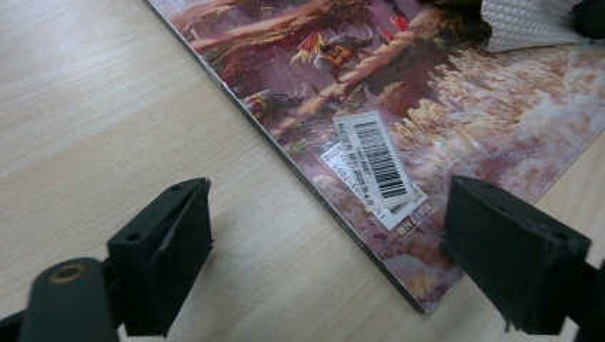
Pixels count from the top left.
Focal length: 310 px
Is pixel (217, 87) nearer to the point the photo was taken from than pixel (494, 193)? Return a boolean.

False

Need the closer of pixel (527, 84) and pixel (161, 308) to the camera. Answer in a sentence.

Looking at pixel (527, 84) and pixel (161, 308), what sits nearer the lens is pixel (161, 308).

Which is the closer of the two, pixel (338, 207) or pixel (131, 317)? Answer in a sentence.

Of pixel (338, 207) and pixel (131, 317), the lower depth value goes to pixel (131, 317).

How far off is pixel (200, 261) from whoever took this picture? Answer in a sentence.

The z-distance from the camera to pixel (200, 261) is 0.085 metres.

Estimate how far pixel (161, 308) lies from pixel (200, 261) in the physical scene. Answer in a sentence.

The segment joining pixel (200, 261) and pixel (161, 308) has a length of 0.021 metres.

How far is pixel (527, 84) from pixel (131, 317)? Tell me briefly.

Straight-line distance, pixel (527, 84) to pixel (131, 317): 0.168 metres.

